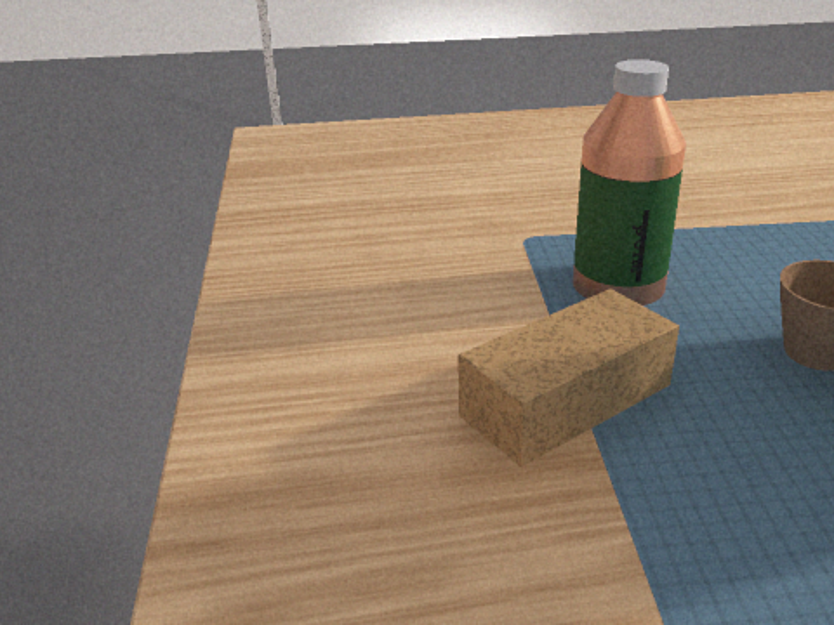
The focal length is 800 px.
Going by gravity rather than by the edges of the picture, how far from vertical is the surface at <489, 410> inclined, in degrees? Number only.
0

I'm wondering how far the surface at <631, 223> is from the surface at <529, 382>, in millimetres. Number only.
151

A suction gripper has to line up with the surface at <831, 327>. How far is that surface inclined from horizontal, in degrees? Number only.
77

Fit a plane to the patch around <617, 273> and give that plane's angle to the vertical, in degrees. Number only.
0

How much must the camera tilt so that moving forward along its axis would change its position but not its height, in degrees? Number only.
31

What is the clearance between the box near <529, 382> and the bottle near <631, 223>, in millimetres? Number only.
46

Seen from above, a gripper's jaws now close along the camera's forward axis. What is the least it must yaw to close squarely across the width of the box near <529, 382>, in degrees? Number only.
34

